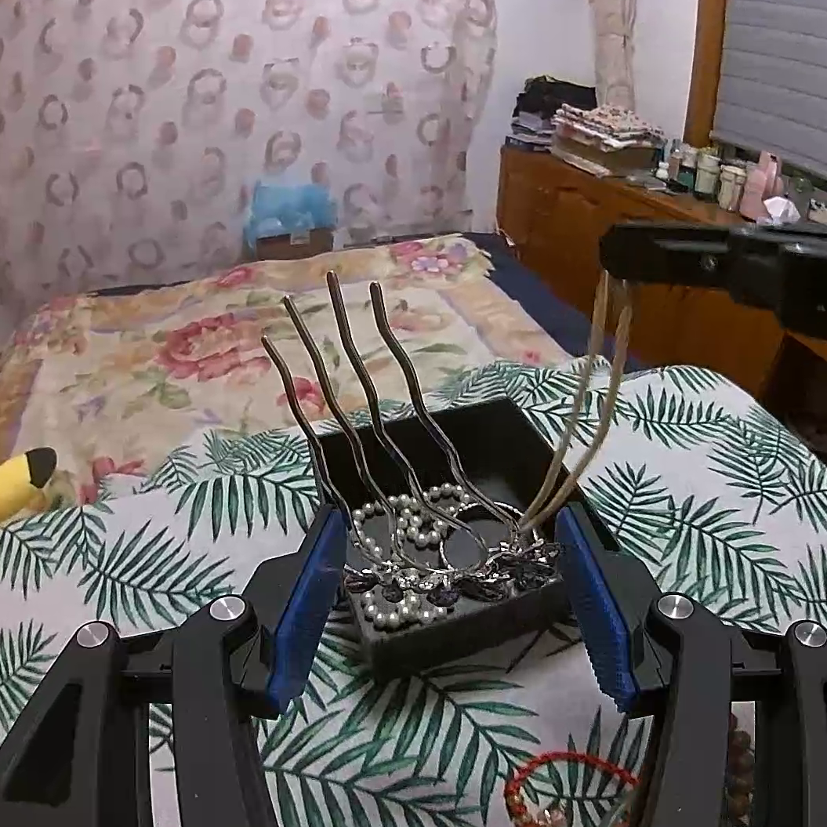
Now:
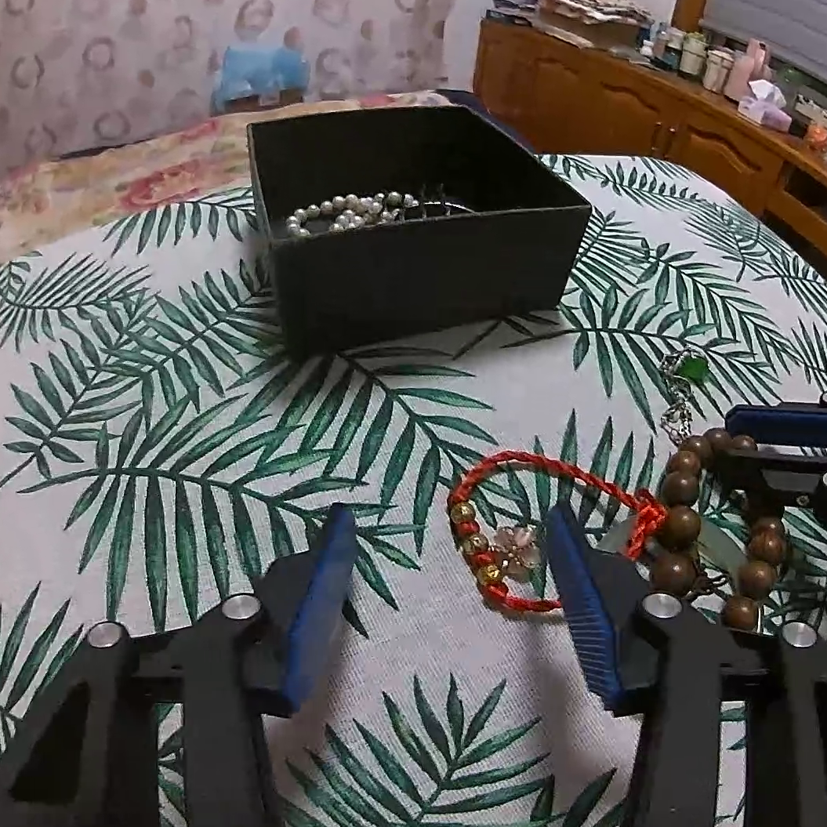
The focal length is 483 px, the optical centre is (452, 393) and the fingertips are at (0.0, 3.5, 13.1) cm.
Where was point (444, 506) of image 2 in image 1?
[502, 793]
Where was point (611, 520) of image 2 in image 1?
[621, 790]
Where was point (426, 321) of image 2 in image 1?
[484, 645]
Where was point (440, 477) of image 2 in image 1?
[499, 772]
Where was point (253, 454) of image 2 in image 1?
[358, 759]
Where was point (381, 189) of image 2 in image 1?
[431, 480]
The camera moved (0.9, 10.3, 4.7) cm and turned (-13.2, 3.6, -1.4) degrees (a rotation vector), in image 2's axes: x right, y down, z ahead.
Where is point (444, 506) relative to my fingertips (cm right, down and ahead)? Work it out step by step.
In image 1: (502, 793)
Lens distortion: too large to triangulate
Depth: about 15.4 cm
Right of the camera = (x - centre x) * depth / focal length = (444 - 452) * 15.4 / 483 = -0.3 cm
Down from the camera = (y - centre y) * depth / focal length = (506 - 393) * 15.4 / 483 = 3.6 cm
From the fingertips = (right, down, depth) - fingertips = (-0.3, 3.6, 15.4) - (0.0, 3.5, 13.1) = (-0.3, 0.1, 2.3) cm
Between the fingers? no
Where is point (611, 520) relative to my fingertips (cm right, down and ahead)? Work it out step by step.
In image 1: (621, 790)
Lens distortion: too large to triangulate
Depth: about 15.7 cm
Right of the camera: about 5.5 cm
Down from the camera: about 4.4 cm
From the fingertips = (right, down, depth) - fingertips = (5.5, 4.4, 15.7) - (0.0, 3.5, 13.1) = (5.5, 0.9, 2.6) cm
Between the fingers? no
